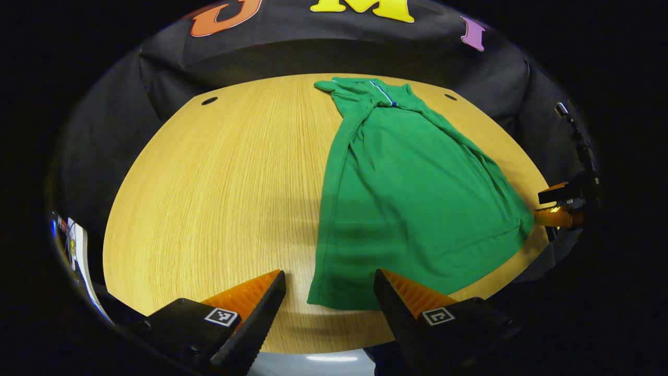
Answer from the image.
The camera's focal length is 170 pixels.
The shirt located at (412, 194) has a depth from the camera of 16.8 centimeters.
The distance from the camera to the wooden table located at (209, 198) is 15.6 centimeters.
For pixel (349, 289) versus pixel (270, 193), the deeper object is pixel (270, 193).
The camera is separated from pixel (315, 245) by 13.7 centimeters.
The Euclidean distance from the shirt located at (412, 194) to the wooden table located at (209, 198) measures 23.1 centimeters.
